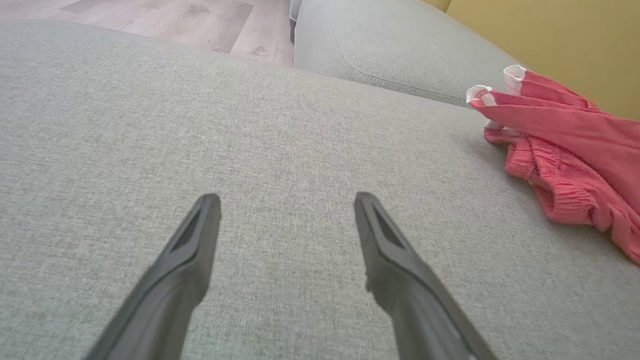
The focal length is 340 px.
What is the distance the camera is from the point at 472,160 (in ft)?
0.966

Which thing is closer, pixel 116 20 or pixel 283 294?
pixel 283 294

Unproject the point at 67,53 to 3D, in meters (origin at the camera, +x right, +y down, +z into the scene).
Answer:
(-0.222, -0.111, 0.277)

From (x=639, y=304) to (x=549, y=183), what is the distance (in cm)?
8.6

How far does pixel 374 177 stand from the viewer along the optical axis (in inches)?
9.36

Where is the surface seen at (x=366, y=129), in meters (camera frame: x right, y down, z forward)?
(0.038, -0.042, 0.293)

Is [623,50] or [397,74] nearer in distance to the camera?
[397,74]

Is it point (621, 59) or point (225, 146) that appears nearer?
point (225, 146)

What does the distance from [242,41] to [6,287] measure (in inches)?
63.52

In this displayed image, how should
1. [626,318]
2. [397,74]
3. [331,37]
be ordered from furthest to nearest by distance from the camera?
[331,37] → [397,74] → [626,318]

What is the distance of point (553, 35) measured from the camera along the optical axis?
94.5cm

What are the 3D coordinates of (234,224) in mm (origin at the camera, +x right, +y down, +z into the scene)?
(-44, 23, 173)

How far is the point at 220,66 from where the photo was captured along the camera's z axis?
1.084ft

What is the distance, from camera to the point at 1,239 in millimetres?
132

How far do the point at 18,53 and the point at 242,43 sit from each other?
1.373m

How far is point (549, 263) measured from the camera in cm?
22.0

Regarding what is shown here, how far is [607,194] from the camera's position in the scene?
0.244 meters

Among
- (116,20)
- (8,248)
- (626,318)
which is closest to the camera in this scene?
(8,248)

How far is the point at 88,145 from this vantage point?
0.188 metres

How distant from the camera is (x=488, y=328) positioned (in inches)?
6.77

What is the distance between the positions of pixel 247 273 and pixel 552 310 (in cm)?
16.2

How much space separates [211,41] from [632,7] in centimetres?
135.5

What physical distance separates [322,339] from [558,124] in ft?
0.775
